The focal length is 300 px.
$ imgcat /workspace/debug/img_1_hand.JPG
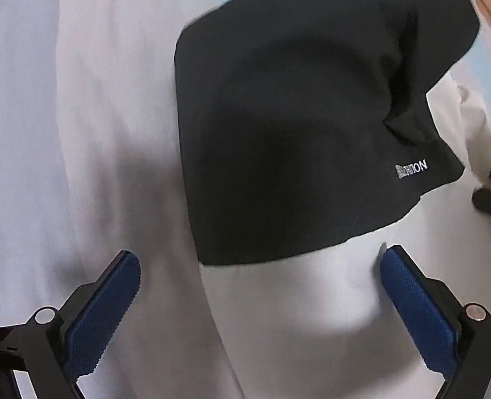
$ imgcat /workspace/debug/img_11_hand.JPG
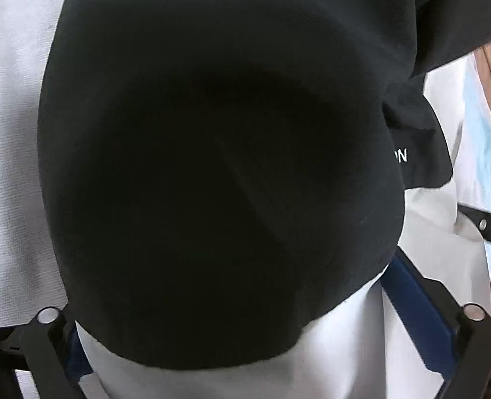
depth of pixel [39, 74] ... 10.7cm
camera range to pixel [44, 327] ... 6.7cm
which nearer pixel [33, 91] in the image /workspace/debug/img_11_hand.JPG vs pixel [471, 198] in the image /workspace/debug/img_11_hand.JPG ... pixel [33, 91] in the image /workspace/debug/img_11_hand.JPG
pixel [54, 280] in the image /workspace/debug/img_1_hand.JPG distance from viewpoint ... 15.0cm
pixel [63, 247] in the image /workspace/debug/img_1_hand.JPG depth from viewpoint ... 15.6cm
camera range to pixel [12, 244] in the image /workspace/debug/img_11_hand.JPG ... 10.1cm
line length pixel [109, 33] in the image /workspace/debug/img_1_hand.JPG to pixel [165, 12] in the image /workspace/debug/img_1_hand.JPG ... 5.1cm
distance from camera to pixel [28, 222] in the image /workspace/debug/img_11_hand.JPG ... 10.7cm
